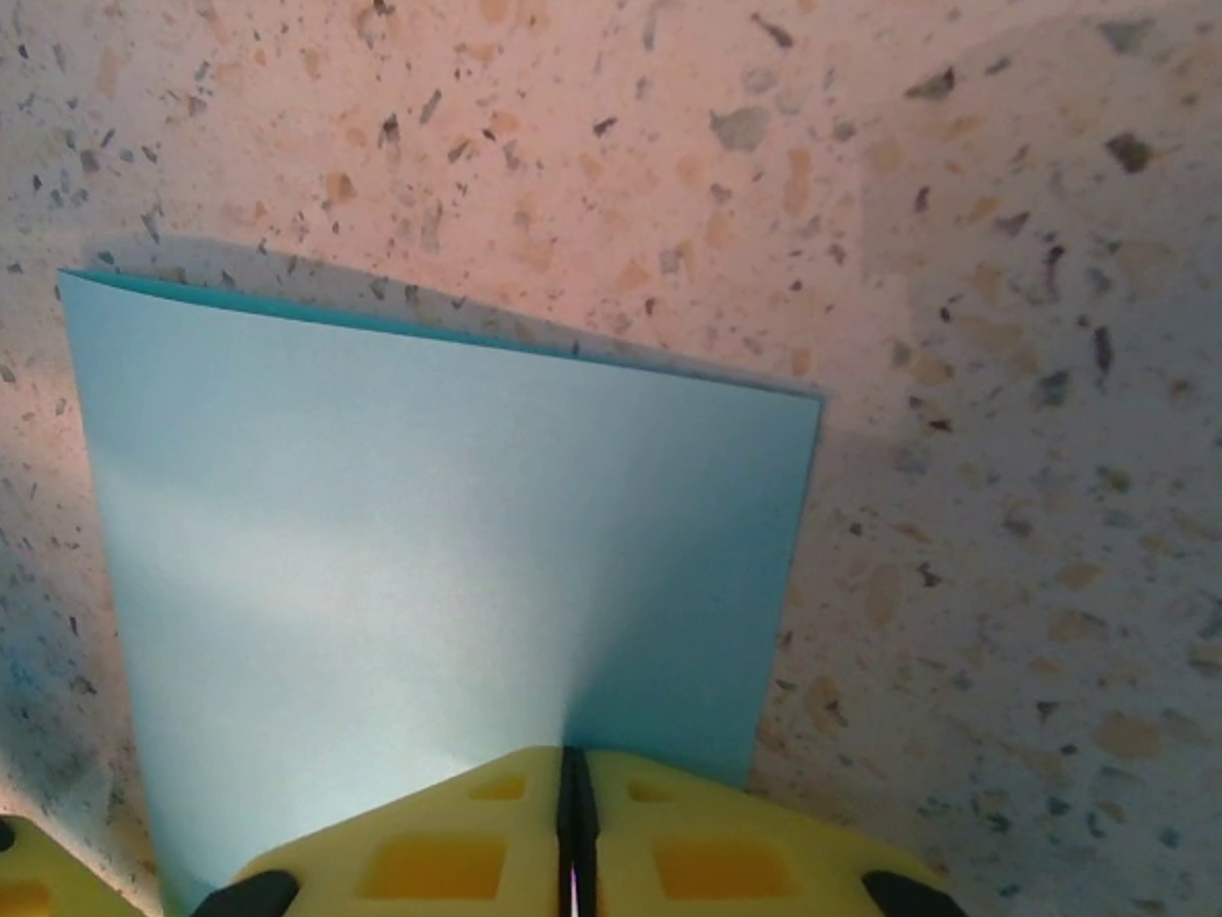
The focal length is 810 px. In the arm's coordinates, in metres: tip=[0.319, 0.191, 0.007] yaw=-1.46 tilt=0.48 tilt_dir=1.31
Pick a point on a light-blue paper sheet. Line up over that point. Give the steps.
Light-blue paper sheet: at (411, 552)
Spot straight below the gripper: (578, 784)
Gap right in the image ≈ -0.020 m
Gap up in the image ≈ 0.026 m
Image right, in the arm's axes = (cos(yaw), sin(yaw)) = (cos(-1.46), sin(-1.46)) = (0.111, -0.994)
Image up, in the arm's axes = (-sin(yaw), cos(yaw)) = (0.994, 0.111)
Move = gap right × image right + gap up × image up = -0.020 × (0.111, -0.994) + 0.026 × (0.994, 0.111) = (0.024, 0.023) m
Goal = tip + move = (0.319, 0.191) + (0.024, 0.023) = (0.343, 0.214) m
Length of the move = √(0.024² + 0.023²) = 0.033 m
Already lined up (within 0.02 m)? 0.033 ≥ 0.02, so no
